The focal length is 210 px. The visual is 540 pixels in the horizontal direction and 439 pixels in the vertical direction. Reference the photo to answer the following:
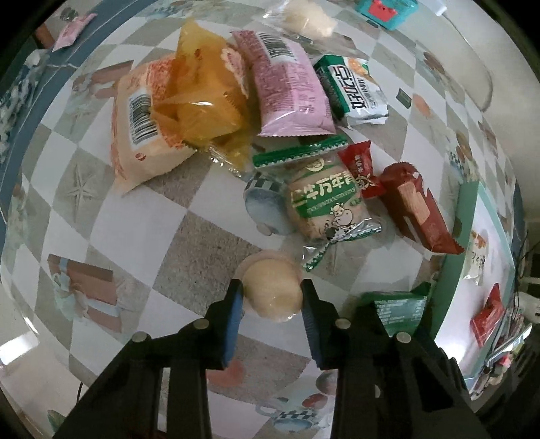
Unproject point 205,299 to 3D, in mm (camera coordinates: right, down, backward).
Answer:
(-42, 44, -127)

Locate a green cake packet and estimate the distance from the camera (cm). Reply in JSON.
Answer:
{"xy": [323, 202], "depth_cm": 11.7}

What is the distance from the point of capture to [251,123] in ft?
0.363

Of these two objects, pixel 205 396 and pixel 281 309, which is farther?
pixel 281 309

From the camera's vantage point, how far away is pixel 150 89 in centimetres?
8.6

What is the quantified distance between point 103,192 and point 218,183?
0.091 m

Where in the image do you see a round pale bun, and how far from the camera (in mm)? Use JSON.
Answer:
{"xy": [270, 278], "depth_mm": 111}

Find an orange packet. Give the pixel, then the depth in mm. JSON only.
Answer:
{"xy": [199, 98], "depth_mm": 86}

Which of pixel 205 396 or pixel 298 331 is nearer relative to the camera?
pixel 205 396

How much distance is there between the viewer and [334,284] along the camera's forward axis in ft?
0.460

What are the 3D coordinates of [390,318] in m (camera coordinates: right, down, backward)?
(0.087, 0.062, -0.121)

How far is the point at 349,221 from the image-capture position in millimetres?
119

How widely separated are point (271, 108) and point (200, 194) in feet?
0.225

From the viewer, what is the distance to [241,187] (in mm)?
131

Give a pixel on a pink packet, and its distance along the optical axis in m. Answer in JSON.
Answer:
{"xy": [287, 91], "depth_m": 0.096}

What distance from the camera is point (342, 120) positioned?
0.125m

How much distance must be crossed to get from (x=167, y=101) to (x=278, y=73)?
0.214 feet

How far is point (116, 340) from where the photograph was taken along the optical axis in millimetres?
113

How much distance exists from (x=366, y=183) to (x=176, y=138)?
0.123 m

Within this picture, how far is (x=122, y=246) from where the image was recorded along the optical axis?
0.118m

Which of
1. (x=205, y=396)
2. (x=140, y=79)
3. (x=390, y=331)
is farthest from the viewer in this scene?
(x=390, y=331)

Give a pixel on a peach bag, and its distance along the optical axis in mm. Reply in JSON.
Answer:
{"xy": [141, 134], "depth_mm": 90}
